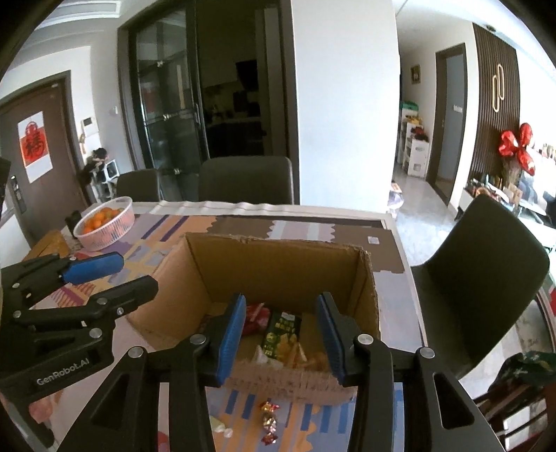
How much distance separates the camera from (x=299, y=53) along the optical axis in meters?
0.94

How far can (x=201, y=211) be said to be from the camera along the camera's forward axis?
25.75 inches

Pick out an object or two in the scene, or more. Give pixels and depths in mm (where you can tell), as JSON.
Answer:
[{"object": "dark padded chair", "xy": [478, 265]}, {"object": "green snack packet", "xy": [283, 335], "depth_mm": 262}]

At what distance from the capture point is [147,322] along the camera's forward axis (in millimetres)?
188

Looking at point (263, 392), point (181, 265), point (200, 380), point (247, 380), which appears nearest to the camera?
point (200, 380)

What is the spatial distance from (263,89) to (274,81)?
5.80 inches

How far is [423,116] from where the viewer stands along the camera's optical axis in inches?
102.47

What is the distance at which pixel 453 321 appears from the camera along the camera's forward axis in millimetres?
457

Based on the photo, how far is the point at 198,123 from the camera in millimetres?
1426

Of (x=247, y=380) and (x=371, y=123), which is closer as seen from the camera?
(x=247, y=380)

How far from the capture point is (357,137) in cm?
114.1

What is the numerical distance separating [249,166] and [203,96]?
3.598 feet

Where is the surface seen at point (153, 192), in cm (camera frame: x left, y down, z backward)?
(52.7, -15.0, -80.3)

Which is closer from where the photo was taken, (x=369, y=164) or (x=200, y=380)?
(x=200, y=380)

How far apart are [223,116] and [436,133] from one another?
10.010 feet

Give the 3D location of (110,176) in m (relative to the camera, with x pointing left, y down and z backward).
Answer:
(1.686, -0.530, -1.659)

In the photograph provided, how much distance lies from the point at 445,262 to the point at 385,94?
95.4 cm

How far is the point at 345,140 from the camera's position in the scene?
1.17 m
